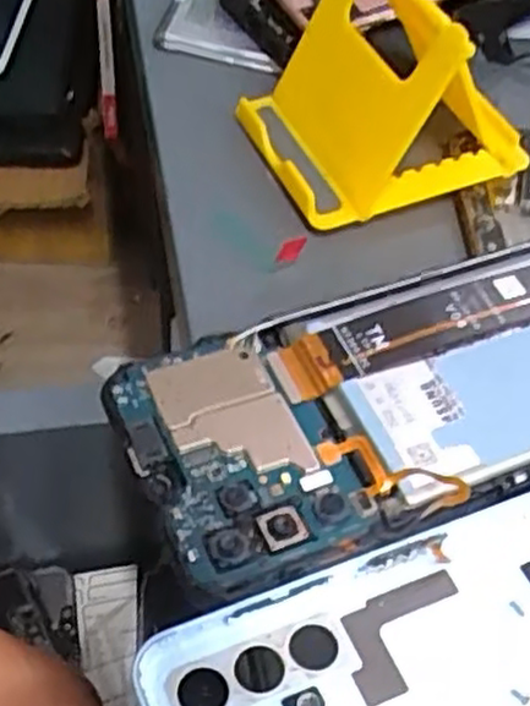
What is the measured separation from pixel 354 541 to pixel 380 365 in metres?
0.05

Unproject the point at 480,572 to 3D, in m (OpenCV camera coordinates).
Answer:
(0.051, 0.052, 0.194)

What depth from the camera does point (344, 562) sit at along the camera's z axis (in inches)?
7.51

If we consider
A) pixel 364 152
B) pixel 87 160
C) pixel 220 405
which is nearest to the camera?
pixel 220 405

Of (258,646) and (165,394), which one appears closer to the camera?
(258,646)

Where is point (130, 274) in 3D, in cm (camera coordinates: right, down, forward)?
(-18.8, -10.2, 124.9)

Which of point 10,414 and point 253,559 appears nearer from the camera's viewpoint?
point 253,559

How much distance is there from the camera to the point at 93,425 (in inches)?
11.67

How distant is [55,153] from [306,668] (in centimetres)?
103.2

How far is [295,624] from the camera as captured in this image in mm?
186

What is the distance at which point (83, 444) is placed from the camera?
0.31m

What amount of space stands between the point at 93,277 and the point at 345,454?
3.586 feet

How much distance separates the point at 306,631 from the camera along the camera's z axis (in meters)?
0.18

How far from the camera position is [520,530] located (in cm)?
20.2

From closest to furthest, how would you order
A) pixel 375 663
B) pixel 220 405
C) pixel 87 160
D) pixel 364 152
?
pixel 375 663 < pixel 220 405 < pixel 364 152 < pixel 87 160

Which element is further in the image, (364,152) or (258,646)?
(364,152)

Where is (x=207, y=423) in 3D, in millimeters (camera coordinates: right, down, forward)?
(-14, 18, 212)

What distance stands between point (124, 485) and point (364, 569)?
16.6 centimetres

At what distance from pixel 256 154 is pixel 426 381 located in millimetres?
123

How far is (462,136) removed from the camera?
31.7 cm

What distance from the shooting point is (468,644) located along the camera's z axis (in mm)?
183

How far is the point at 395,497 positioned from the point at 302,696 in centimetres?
5.4

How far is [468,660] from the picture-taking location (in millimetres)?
181
